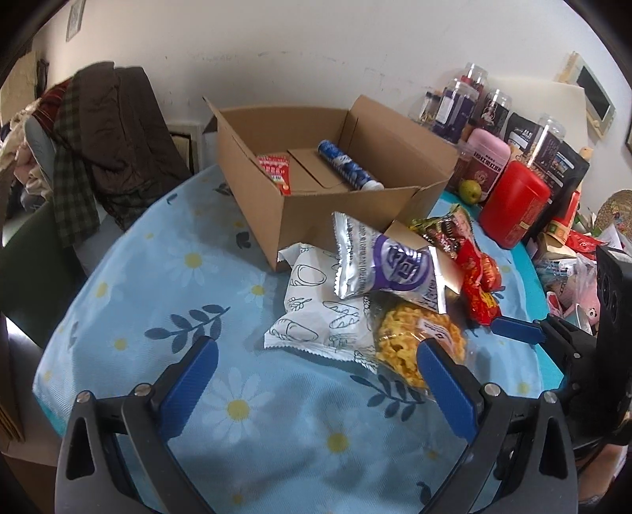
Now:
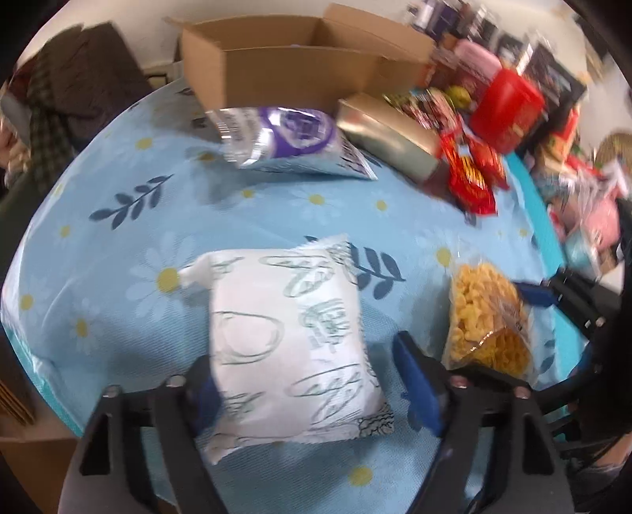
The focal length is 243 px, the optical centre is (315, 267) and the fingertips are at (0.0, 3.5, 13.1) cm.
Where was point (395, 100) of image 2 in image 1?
[422, 224]
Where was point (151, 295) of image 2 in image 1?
[224, 422]
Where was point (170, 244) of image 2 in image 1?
[237, 379]
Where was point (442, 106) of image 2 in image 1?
[462, 225]
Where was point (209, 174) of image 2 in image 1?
[265, 313]
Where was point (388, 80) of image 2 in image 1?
[417, 204]
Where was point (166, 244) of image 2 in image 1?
[233, 379]
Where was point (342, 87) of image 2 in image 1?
[380, 217]
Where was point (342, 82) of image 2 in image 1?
[381, 214]
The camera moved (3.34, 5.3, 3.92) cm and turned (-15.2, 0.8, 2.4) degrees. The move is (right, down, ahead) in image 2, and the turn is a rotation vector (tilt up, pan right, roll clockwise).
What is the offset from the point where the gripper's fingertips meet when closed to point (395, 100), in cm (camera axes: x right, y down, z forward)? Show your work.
In image 1: (422, 224)
Lens distortion: too large to triangulate
Estimated depth ≈ 19.9 cm
Right of the camera ≈ 8.4 cm
Down from the camera ≈ -17.4 cm
From the fingertips = (right, down, depth) - fingertips = (8.4, -17.4, 19.9) - (0.0, 3.5, 13.1) = (8.4, -20.9, 6.8) cm
Is that point where the fingertips would close? no
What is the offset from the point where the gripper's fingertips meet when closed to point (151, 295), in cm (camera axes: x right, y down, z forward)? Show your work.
In image 1: (224, 422)
Lens distortion: too large to triangulate
Estimated depth ≈ 11.3 cm
Right of the camera ≈ -9.2 cm
Down from the camera ≈ 1.6 cm
From the fingertips = (right, down, depth) - fingertips = (-9.2, 1.6, 11.3) - (0.0, 3.5, 13.1) = (-9.2, -1.9, -1.8) cm
Is that point where the fingertips would close? no
